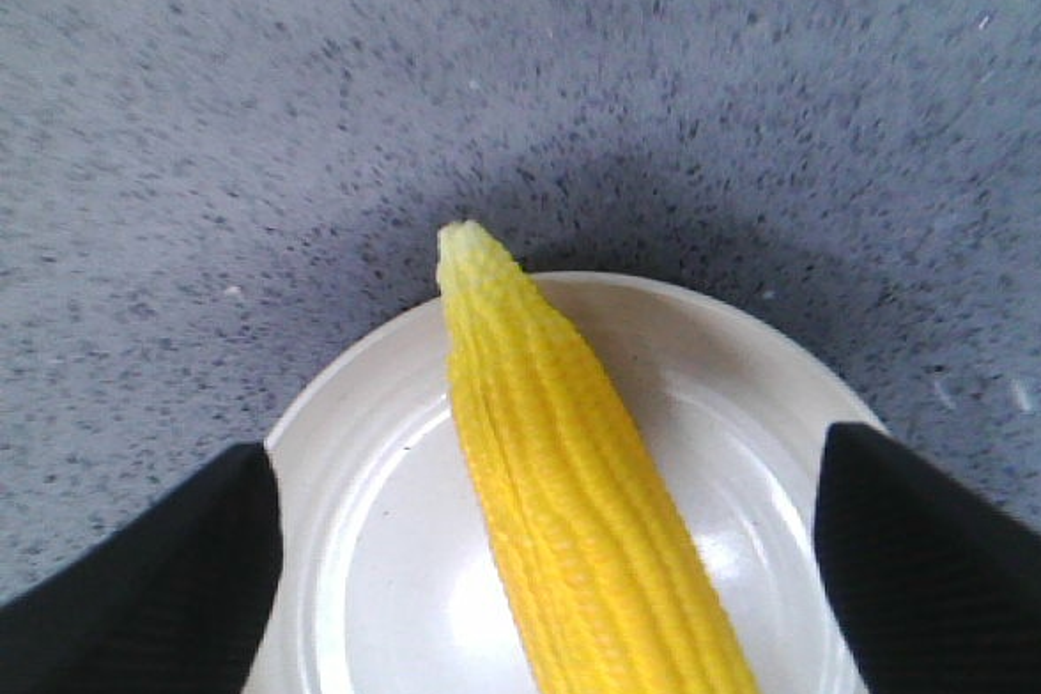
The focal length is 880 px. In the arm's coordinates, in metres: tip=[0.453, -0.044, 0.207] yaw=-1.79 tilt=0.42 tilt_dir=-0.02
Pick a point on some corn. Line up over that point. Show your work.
Corn: pixel (631, 645)
Spot straight below the gripper: (572, 410)
Offset right in the image ≈ 0.013 m
Offset up in the image ≈ -0.051 m
Image right, in the arm's axes = (cos(yaw), sin(yaw)) = (cos(-1.79), sin(-1.79)) = (-0.217, -0.976)
Image up, in the arm's axes = (-sin(yaw), cos(yaw)) = (0.976, -0.217)
Move = offset right · image right + offset up · image up = 0.013 · (-0.217, -0.976) + (-0.051) · (0.976, -0.217) = (-0.053, -0.002) m
Target = tip + move = (0.453, -0.044) + (-0.053, -0.002) = (0.400, -0.046) m
Distance to move = √((-0.053)² + (-0.002)²) = 0.053 m
Lined up to begin with (within 0.02 m)? 0.053 ≥ 0.02, so no
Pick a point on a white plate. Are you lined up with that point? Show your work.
White plate: pixel (392, 634)
Spot straight below the gripper: (572, 410)
Offset right in the image ≈ -0.052 m
Offset up in the image ≈ -0.069 m
Image right, in the arm's axes = (cos(yaw), sin(yaw)) = (cos(-1.79), sin(-1.79)) = (-0.217, -0.976)
Image up, in the arm's axes = (-sin(yaw), cos(yaw)) = (0.976, -0.217)
Move = offset right · image right + offset up · image up = -0.052 · (-0.217, -0.976) + (-0.069) · (0.976, -0.217) = (-0.056, 0.066) m
Target = tip + move = (0.453, -0.044) + (-0.056, 0.066) = (0.397, 0.022) m
Distance to move = √((-0.056)² + 0.066²) = 0.087 m
Lined up (within 0.02 m)? 0.087 ≥ 0.02, so no
